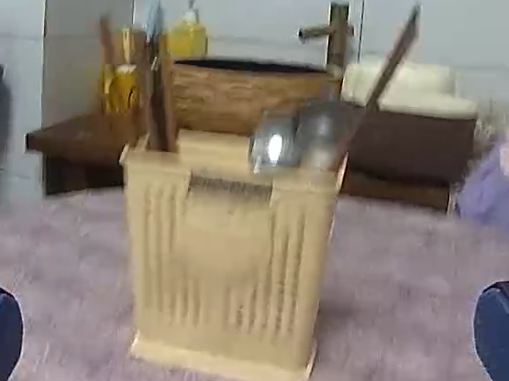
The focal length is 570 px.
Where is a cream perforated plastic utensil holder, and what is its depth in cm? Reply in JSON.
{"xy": [228, 245], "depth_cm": 35.5}
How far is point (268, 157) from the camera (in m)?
0.40
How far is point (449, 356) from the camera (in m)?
0.40
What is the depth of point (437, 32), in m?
1.28
